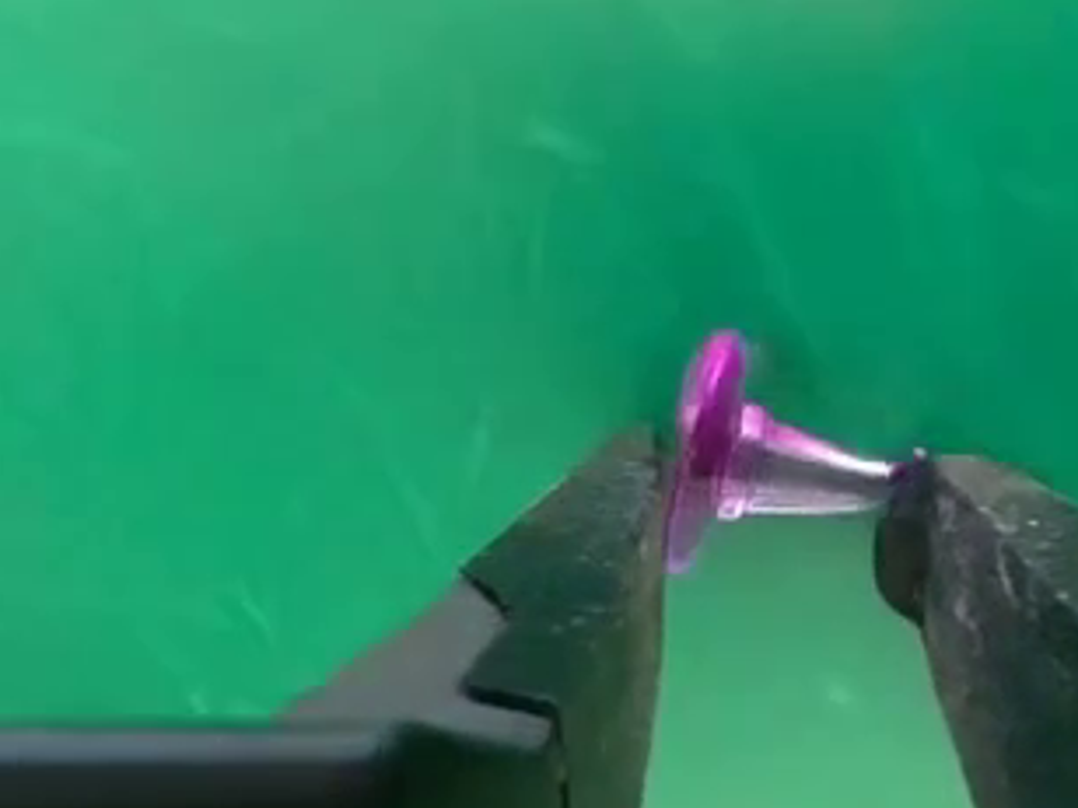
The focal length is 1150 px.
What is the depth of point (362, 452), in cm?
9.6
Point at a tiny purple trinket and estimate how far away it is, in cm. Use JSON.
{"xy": [761, 466], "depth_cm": 8.6}
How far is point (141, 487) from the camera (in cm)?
10.6
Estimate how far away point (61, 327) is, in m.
0.102
